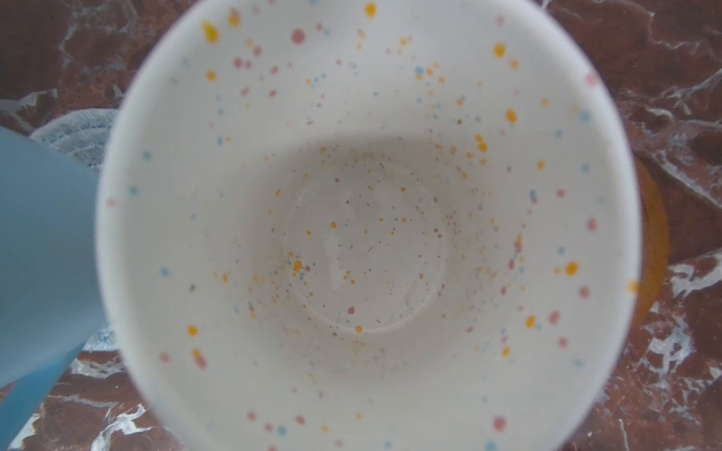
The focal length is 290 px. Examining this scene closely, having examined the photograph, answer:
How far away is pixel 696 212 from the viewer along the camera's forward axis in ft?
0.519

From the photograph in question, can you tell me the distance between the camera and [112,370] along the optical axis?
0.148 metres

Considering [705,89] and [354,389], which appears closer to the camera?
[354,389]

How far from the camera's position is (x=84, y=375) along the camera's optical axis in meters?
0.148

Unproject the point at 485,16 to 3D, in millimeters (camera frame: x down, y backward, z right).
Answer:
(-34, -52, 22)

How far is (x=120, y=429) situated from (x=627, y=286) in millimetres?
211

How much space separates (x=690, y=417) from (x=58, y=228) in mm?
294

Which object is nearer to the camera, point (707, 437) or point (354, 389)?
point (354, 389)

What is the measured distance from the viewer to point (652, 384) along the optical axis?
15.2 centimetres

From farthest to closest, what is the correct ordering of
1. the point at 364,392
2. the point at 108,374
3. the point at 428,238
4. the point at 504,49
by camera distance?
the point at 108,374, the point at 428,238, the point at 364,392, the point at 504,49

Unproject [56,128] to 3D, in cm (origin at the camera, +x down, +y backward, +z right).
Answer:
(-4.5, -15.3, -15.1)

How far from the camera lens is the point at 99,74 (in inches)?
6.15

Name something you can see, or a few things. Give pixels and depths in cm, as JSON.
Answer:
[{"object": "cream-white cup", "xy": [372, 229], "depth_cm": 12.8}]

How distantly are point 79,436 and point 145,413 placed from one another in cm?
3.3

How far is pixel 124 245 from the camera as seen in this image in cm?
4.8

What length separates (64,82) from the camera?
156 mm

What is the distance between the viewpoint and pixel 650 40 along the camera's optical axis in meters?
0.163

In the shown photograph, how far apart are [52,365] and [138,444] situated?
6.1 centimetres
